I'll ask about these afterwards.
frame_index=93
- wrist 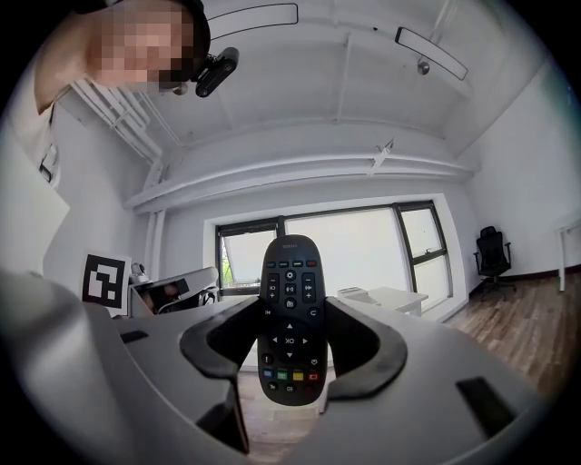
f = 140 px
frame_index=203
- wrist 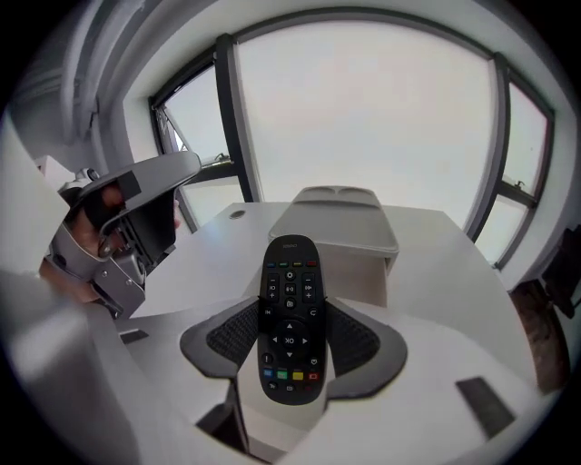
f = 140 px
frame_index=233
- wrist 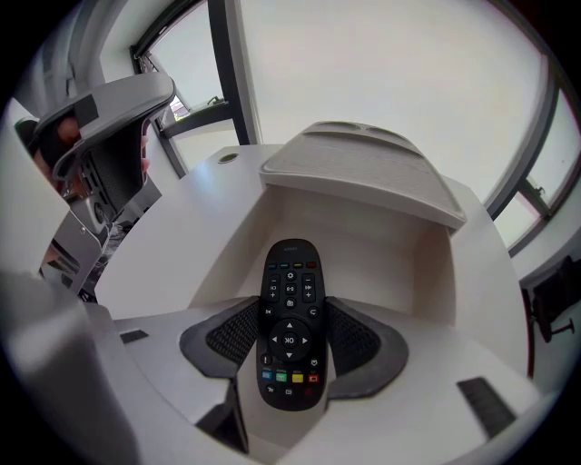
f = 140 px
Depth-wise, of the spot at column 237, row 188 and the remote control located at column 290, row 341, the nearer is the remote control located at column 290, row 341.
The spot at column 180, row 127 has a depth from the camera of 0.7 m.
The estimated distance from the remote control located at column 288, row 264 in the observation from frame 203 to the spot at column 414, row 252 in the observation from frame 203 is 0.3 m.
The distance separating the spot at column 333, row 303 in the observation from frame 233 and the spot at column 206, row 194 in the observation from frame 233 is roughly 0.3 m.
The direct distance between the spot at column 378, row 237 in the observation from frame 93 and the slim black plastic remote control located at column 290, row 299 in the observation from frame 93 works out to 2.0 m.
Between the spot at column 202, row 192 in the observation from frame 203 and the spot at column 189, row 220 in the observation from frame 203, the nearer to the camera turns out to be the spot at column 202, row 192 in the observation from frame 203.
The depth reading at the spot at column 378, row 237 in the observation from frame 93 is 1.7 m.
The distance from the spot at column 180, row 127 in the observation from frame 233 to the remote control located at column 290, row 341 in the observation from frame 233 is 1.3 m.
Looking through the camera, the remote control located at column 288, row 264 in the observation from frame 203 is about 0.1 m away.
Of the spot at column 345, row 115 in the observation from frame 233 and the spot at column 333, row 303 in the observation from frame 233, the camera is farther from the spot at column 345, row 115 in the observation from frame 233.
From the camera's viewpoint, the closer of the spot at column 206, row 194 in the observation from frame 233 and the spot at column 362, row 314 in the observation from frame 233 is the spot at column 362, row 314 in the observation from frame 233.
